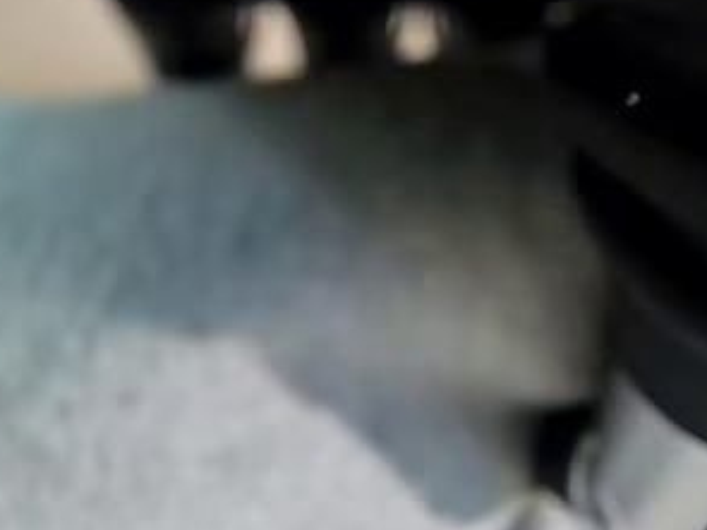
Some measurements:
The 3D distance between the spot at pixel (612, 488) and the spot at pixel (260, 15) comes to 8 centimeters.
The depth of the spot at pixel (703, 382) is 6 centimeters.
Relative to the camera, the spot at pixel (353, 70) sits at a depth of 9 centimeters.
